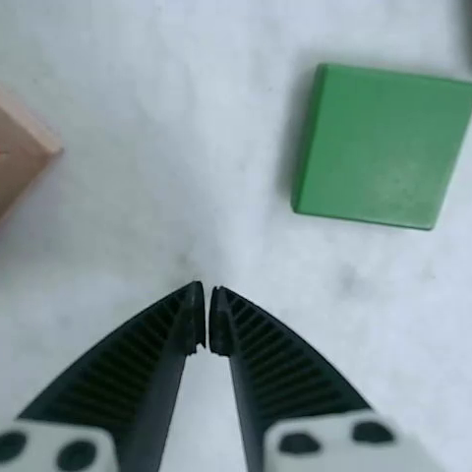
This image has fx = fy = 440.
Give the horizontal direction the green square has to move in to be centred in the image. left
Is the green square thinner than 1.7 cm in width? no
